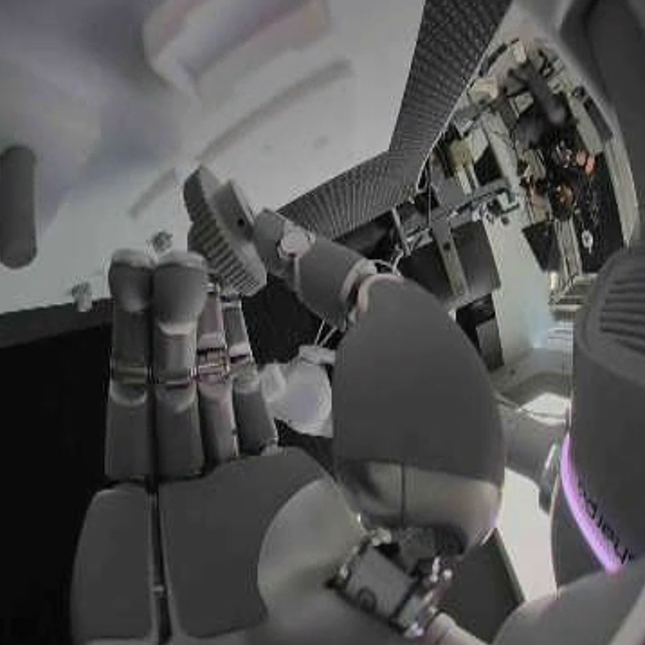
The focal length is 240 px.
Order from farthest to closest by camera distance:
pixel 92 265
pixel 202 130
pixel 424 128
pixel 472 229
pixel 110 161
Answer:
pixel 472 229
pixel 424 128
pixel 92 265
pixel 202 130
pixel 110 161

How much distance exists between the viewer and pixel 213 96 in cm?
9.3

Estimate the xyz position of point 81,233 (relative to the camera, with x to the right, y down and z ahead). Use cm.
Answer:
(-17.3, -5.2, 11.4)

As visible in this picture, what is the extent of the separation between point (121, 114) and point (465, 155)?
1509mm

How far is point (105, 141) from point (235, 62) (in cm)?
7.3

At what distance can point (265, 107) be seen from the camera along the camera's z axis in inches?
4.74

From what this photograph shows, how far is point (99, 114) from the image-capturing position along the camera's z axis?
0.06 m

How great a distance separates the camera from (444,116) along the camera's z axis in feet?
0.78

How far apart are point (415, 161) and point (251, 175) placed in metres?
0.29

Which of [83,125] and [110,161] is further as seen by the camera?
[110,161]

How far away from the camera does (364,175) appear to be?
1.047ft

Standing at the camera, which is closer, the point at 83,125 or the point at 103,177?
the point at 83,125

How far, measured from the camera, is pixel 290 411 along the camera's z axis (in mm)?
302

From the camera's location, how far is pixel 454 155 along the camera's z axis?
44.48 inches

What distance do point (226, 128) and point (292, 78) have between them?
0.155 ft

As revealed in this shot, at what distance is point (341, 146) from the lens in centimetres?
21.0

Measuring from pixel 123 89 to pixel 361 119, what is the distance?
0.579 ft

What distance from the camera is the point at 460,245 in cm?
108.8

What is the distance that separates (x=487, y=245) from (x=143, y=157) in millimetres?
1330

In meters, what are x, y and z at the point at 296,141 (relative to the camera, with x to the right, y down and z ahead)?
(-0.017, -0.115, 0.171)

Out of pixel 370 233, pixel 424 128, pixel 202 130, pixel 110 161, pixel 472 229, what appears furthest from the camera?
pixel 370 233

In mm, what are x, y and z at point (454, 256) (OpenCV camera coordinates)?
(623, -236, 1041)
